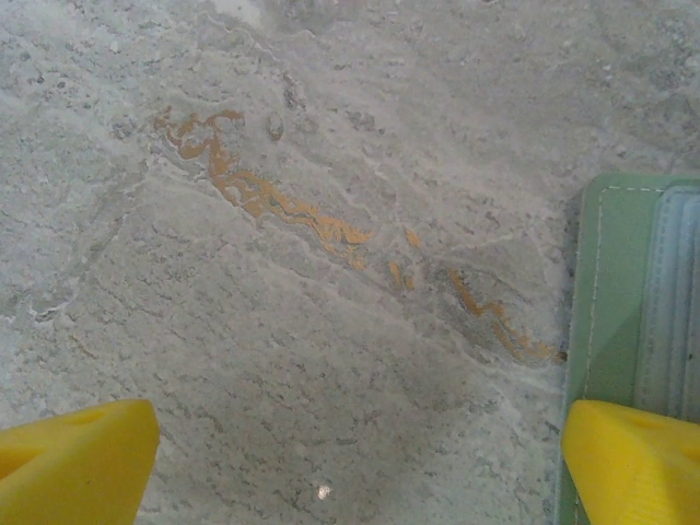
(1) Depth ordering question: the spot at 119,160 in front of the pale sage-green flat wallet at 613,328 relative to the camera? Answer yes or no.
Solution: no
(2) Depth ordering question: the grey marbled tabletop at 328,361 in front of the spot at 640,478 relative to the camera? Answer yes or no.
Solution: no
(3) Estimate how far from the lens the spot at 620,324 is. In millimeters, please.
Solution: 95 mm
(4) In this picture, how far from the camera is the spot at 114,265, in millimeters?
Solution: 123 mm
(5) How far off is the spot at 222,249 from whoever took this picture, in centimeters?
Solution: 11.6 cm
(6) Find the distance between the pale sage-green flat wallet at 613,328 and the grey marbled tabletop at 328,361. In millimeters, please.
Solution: 66 mm
